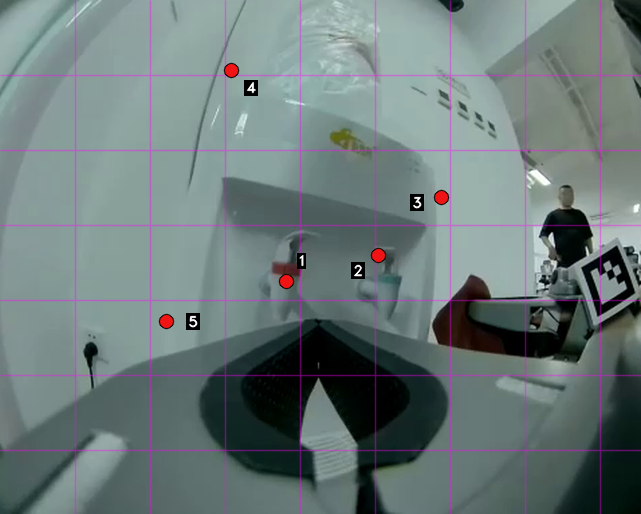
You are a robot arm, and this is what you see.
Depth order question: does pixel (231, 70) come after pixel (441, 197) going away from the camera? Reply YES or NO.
NO

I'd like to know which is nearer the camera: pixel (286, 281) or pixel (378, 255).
pixel (286, 281)

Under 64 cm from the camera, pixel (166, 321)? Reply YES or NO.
YES

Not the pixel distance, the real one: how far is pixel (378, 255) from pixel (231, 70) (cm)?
approx. 63.5 cm

